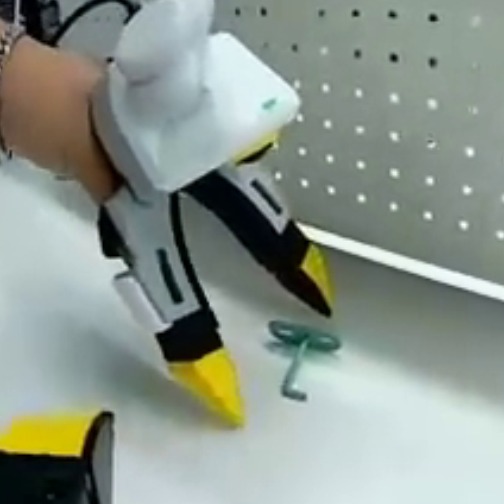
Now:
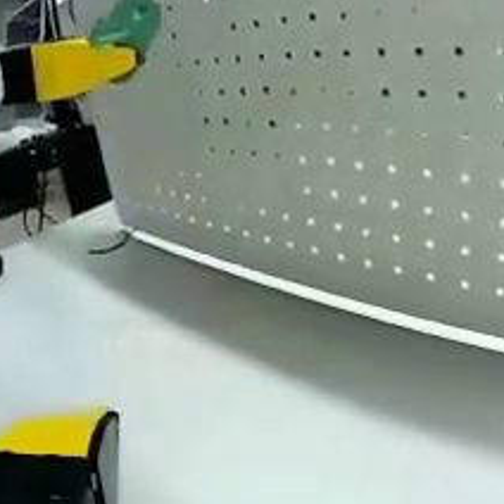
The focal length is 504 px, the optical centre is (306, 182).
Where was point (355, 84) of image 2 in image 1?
[331, 7]
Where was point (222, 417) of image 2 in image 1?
hidden
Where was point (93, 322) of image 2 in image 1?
[61, 248]
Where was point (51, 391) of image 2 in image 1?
[15, 318]
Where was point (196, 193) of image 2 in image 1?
hidden
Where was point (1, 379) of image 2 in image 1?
out of view
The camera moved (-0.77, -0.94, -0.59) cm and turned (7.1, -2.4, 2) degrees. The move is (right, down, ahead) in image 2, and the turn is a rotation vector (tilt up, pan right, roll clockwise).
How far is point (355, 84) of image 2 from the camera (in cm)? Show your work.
In image 1: (331, 7)
Lens distortion: too large to triangulate
Depth: about 32.6 cm
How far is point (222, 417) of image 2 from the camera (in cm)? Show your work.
In image 1: hidden, so can't triangulate
Depth: about 30.3 cm
